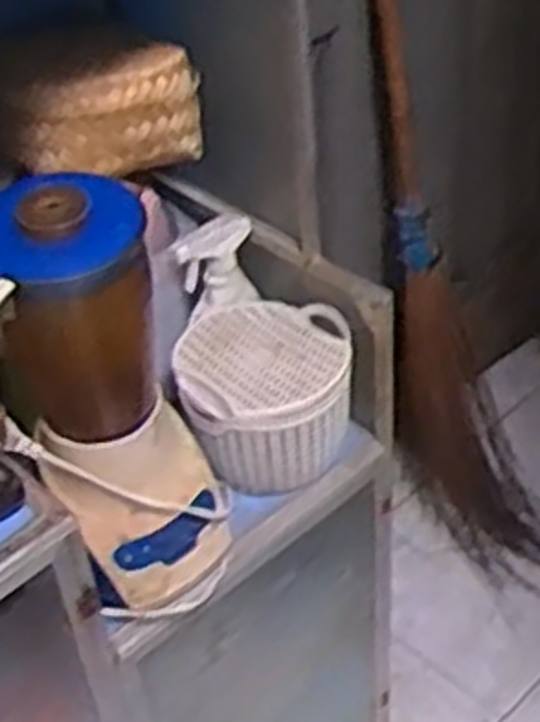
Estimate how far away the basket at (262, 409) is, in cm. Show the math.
Edges: (261, 299), (261, 495)
Actual span ≈ 20.7 cm
Span in pixels = 495 - 299 = 196 px
Focal length ≈ 1120 px
Distance from the camera = focal length · actual span / span in pixels = 1120 · 20.7 / 196 = 118.3 cm
